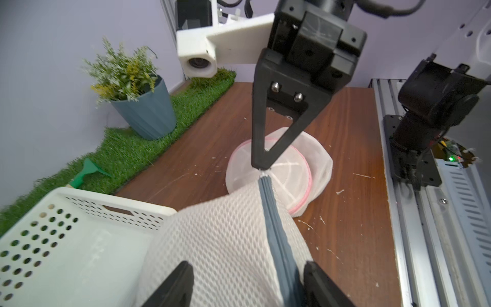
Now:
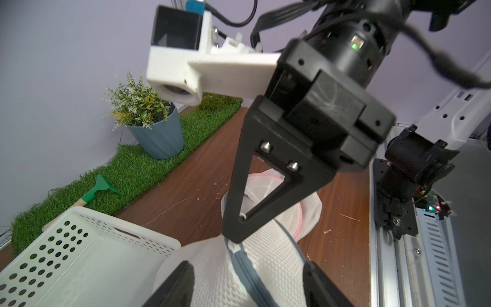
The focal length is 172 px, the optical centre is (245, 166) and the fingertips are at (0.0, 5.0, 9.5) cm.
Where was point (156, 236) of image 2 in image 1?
[150, 207]
